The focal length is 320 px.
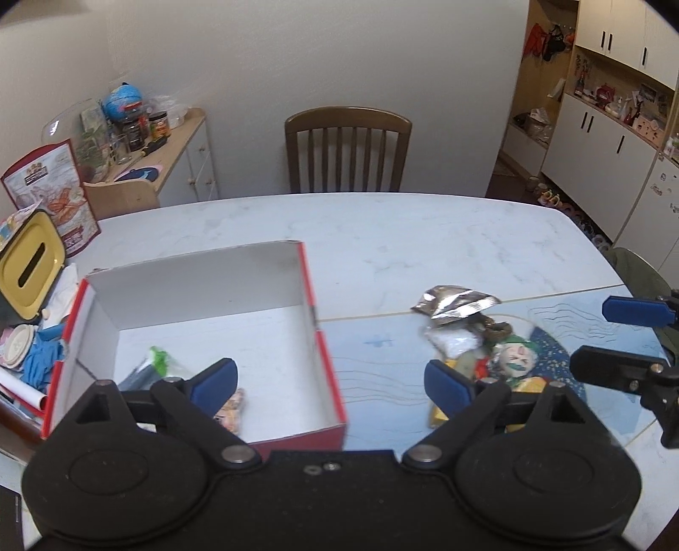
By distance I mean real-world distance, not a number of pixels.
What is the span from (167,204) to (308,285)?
53.6 centimetres

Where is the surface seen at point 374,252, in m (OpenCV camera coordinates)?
(0.065, -0.060, 0.500)

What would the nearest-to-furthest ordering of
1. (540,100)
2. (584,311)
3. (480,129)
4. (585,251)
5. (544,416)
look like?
(544,416) → (584,311) → (585,251) → (480,129) → (540,100)

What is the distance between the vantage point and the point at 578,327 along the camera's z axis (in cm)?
40.6

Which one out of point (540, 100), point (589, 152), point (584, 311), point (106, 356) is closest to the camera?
point (106, 356)

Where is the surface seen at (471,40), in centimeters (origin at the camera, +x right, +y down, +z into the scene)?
(53.8, -97.2, 85.9)

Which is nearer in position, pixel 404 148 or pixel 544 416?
pixel 544 416

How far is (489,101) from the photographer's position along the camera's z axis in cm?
106.3

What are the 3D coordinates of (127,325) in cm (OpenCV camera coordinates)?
(-28.6, 5.0, 37.1)

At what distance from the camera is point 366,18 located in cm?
79.7

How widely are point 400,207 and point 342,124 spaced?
593 mm

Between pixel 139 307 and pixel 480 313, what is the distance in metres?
0.45

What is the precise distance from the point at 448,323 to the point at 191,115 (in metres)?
1.09

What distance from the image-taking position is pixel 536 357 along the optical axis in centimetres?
33.6

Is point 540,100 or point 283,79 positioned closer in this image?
point 283,79

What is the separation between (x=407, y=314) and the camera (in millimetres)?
420

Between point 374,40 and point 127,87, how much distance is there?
0.88 m

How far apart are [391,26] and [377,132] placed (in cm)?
43.4

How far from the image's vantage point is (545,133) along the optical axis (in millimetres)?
2058

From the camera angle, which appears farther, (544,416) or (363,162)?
(363,162)

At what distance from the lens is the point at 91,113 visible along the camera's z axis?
60.3 centimetres

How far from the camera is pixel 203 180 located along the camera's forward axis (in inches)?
38.46

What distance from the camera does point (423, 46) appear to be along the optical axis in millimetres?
885
